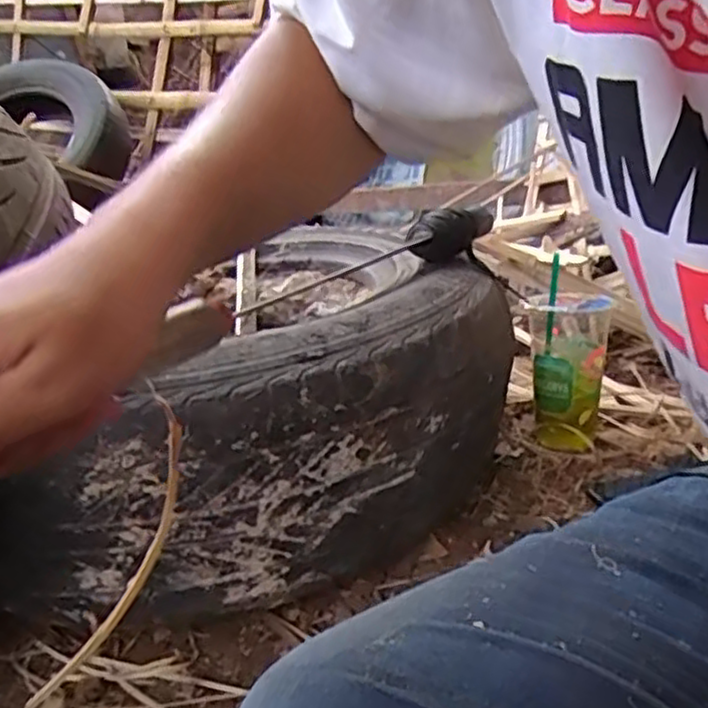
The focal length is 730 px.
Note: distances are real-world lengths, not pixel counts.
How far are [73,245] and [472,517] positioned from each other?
18.87 inches

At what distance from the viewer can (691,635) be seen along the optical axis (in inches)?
11.48

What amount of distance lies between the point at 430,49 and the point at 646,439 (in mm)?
536

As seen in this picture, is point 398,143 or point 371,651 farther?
point 398,143

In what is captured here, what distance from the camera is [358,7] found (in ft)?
1.111

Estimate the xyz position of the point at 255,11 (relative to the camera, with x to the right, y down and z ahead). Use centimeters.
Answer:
(-33.6, -116.8, 249.0)

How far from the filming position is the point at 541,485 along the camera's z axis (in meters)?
0.697

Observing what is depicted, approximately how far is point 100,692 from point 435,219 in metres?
0.461

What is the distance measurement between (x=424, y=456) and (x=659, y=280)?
11.78 inches

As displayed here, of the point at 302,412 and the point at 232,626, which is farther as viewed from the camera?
the point at 232,626

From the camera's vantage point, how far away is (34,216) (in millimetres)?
499

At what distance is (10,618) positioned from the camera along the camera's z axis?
1.777ft

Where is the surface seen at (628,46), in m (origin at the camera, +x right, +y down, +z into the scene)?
(0.084, -0.094, 0.223)

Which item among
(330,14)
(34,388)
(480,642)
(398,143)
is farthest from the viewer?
(398,143)

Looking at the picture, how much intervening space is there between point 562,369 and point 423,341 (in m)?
0.264

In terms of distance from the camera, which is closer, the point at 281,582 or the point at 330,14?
the point at 330,14

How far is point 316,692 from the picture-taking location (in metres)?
0.267

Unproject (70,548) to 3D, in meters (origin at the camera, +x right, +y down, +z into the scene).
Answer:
(-0.184, 0.126, 0.472)

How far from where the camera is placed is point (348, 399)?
0.480 meters

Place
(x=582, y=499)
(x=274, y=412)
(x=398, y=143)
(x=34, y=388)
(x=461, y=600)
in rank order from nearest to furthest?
1. (x=34, y=388)
2. (x=461, y=600)
3. (x=398, y=143)
4. (x=274, y=412)
5. (x=582, y=499)

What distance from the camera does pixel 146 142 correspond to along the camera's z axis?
255.5 cm

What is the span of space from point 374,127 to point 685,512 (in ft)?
0.837

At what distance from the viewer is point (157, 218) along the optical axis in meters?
0.290
